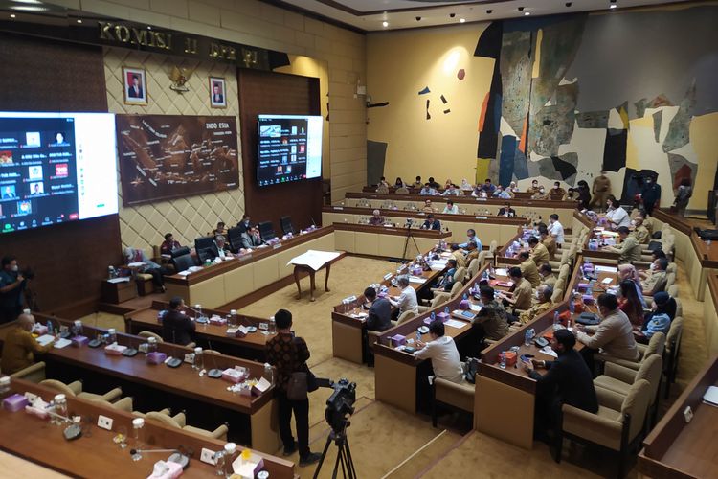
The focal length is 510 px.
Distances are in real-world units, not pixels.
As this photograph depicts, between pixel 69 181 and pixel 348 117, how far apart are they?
9.49 m

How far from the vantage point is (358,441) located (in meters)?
4.62

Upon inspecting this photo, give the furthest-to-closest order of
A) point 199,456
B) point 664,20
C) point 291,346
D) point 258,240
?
point 664,20
point 258,240
point 291,346
point 199,456

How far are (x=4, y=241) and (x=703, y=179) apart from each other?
14.8 metres

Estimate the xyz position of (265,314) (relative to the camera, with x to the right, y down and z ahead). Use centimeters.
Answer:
(-151, 121, 822)

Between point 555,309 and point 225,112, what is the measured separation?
25.4 ft

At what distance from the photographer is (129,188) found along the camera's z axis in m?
8.58

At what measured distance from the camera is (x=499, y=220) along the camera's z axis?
11.4m

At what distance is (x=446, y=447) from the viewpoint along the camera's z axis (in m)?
4.53

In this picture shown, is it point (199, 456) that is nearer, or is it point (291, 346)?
point (199, 456)

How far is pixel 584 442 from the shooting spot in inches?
158

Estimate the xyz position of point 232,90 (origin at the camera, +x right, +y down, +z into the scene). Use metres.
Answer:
(-2.68, -3.14, 10.74)

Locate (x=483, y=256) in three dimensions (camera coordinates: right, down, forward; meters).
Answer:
(2.15, 0.29, 8.74)

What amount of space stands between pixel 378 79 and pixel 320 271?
8324mm

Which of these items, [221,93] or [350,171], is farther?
[350,171]

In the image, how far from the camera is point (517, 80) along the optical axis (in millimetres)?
14469

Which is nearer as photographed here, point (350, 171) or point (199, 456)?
point (199, 456)

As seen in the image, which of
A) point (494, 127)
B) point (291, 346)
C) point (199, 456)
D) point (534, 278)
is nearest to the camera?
point (199, 456)

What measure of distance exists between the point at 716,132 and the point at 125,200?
1352 cm

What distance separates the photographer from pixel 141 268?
332 inches

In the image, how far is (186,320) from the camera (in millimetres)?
5488

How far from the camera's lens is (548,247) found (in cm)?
883

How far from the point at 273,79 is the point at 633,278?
8792mm
